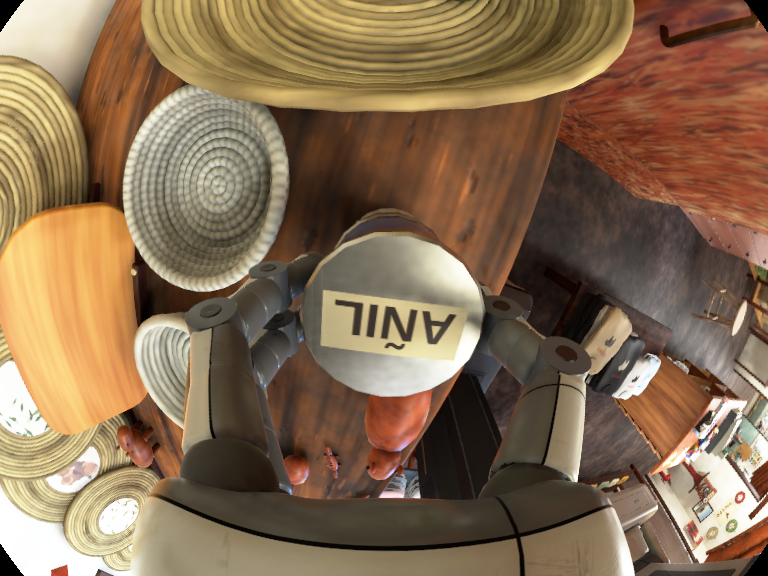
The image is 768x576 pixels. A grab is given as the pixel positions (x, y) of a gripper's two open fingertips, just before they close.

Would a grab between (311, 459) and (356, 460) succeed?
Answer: Yes

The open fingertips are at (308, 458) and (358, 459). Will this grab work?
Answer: Yes

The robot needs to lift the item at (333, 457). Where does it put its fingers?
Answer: [[320, 460], [348, 459]]

